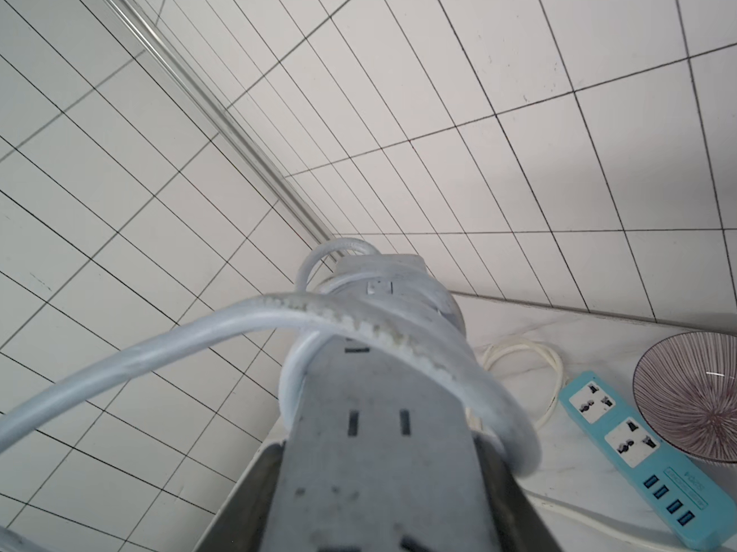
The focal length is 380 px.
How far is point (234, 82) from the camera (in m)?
0.618
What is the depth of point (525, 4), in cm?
29.3
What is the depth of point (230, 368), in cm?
74.6
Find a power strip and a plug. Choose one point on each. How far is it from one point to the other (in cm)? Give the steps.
Power strip: pixel (688, 499), depth ≈ 31.4 cm
Plug: pixel (627, 438), depth ≈ 36.7 cm
Difference across the image ≈ 2.7 cm
Depth difference = 36.7 - 31.4 = 5.3 cm
Total distance = √(difference across the image² + depth difference²) = √(2.7² + 5.3²) = 5.9 cm
